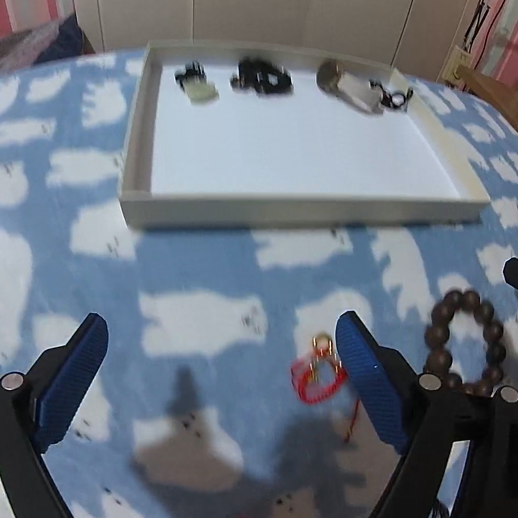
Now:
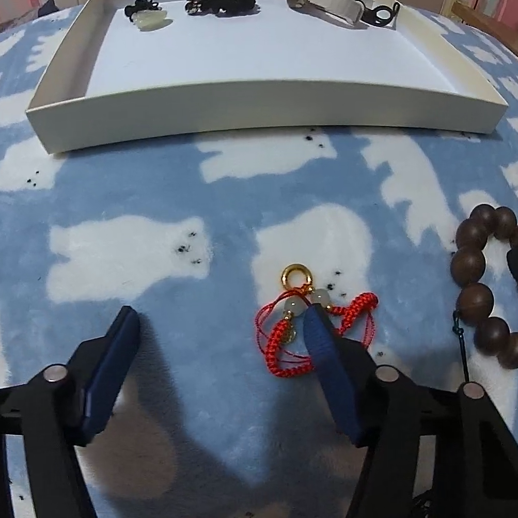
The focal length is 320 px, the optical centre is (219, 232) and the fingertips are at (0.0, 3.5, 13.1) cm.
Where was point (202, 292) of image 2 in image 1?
[260, 350]
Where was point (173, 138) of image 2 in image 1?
[232, 227]
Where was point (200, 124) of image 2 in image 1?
[254, 218]
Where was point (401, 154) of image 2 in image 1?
[399, 246]
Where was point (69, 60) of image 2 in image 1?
[136, 132]
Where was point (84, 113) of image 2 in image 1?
[171, 206]
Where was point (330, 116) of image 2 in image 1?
[351, 216]
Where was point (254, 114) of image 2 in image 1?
[298, 215]
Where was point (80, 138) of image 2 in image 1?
[159, 221]
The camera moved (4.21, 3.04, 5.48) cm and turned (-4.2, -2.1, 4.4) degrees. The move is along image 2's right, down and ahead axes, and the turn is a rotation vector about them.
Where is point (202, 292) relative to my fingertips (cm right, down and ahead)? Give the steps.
In image 1: (260, 350)
Lens distortion: small
Without the rotation = (260, 350) rotated by (4.2, 2.1, -4.4) degrees = (279, 321)
Parallax in x = 279 - 202 = 77 px
Pixels from centre = 279 - 219 = 60 px
Depth = (focal length * move right - pixels from centre * move ahead) / parallax = (320 * 4.21 - 60 * 5.48) / 77 = (1347.2 - 328.8) / 77 = 1018.4 / 77 = 13.2 cm
Right of the camera = (x - centre x) * depth / focal length = (202 - 219) * 13.2 / 320 = -0.7 cm
Down from the camera = (y - centre y) * depth / focal length = (292 - 232) * 13.2 / 320 = 2.5 cm
Offset = (right, down, depth) - fingertips = (-0.7, 2.5, 13.2) - (0.0, 3.5, 13.1) = (-0.7, -1.0, 0.1) cm
If I closed now, would that point be between the fingertips? yes
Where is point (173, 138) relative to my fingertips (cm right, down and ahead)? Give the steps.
In image 1: (232, 227)
Lens distortion: small
Without the rotation = (232, 227) rotated by (4.2, 2.1, -4.4) degrees = (243, 202)
Parallax in x = 243 - 173 = 70 px
Pixels from centre = 243 - 219 = 24 px
Depth = (focal length * move right - pixels from centre * move ahead) / parallax = (320 * 4.21 - 24 * 5.48) / 70 = (1347.2 - 131.52) / 70 = 1215.68 / 70 = 17.4 cm
Right of the camera: about -2.6 cm
Down from the camera: about -5.3 cm
Offset = (right, down, depth) - fingertips = (-2.6, -5.3, 17.4) - (0.0, 3.5, 13.1) = (-2.6, -8.8, 4.3) cm
If I closed now, would that point be between the fingertips? no
